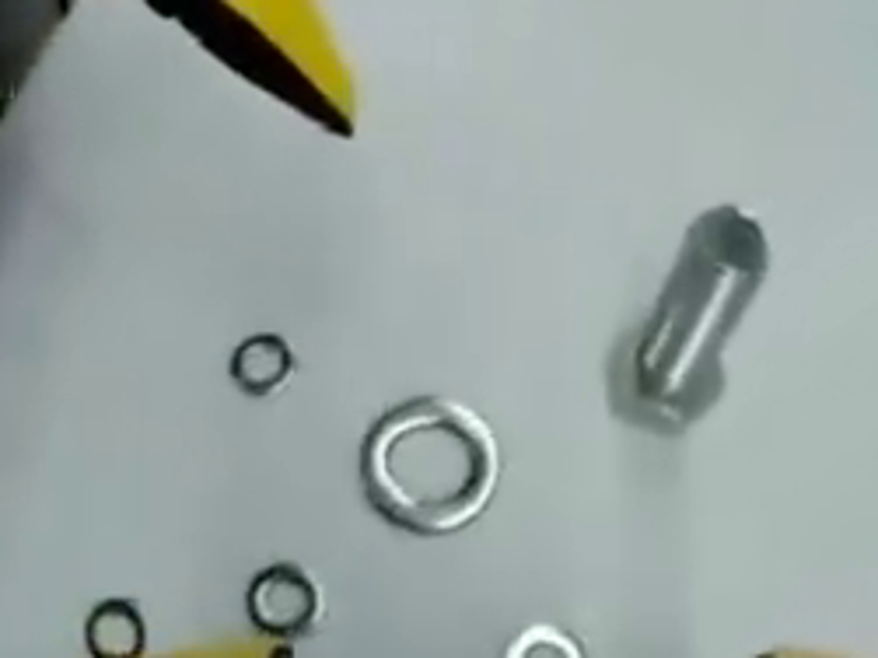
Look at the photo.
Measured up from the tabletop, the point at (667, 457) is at 0.000m.
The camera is 0.181m above the tabletop.
